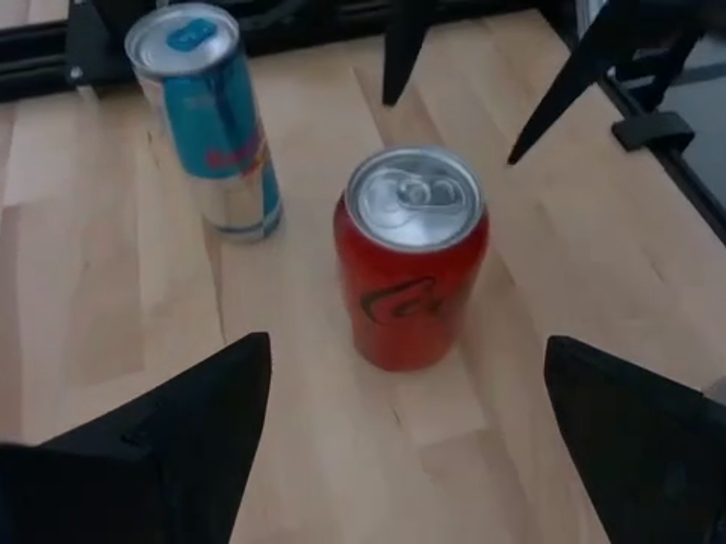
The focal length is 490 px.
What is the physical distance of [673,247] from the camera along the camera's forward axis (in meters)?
0.325

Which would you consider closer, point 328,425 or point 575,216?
point 328,425

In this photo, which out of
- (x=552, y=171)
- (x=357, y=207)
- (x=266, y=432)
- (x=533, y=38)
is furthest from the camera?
(x=533, y=38)

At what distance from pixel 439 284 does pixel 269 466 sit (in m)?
0.141

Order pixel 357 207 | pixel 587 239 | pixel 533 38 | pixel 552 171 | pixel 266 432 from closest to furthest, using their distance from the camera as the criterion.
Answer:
pixel 357 207, pixel 266 432, pixel 587 239, pixel 552 171, pixel 533 38

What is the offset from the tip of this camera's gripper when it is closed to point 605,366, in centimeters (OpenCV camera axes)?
(3.1, -0.3, -2.2)

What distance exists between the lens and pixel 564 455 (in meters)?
0.257

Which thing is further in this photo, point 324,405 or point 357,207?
point 324,405

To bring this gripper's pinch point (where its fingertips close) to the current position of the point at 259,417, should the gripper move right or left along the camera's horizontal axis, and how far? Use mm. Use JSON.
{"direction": "left", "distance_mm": 33}

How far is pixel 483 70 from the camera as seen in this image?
0.427 m

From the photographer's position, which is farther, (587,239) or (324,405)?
(587,239)

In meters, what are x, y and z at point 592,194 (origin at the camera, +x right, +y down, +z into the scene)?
(0.167, -0.057, 0.351)

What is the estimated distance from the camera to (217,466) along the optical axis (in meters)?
0.075

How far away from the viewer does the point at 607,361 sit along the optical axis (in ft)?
0.291

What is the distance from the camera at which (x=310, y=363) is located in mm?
288

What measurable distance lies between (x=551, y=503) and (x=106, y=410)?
24.6 cm

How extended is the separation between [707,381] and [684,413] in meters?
0.262

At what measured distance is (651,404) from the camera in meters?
0.073

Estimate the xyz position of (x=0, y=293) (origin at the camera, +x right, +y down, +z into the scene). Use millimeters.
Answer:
(-232, 14, 318)

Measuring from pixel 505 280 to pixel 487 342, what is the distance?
0.152 feet

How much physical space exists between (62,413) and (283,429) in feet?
0.411

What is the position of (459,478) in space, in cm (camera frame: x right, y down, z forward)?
(5.0, 10.8, 25.2)

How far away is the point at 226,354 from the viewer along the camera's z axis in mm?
91

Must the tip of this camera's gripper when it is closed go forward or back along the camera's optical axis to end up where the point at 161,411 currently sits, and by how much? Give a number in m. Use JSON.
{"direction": "back", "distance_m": 0.042}

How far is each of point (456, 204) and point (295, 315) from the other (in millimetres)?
148

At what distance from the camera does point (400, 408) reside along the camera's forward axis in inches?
10.73

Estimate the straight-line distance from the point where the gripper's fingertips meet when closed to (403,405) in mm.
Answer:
174
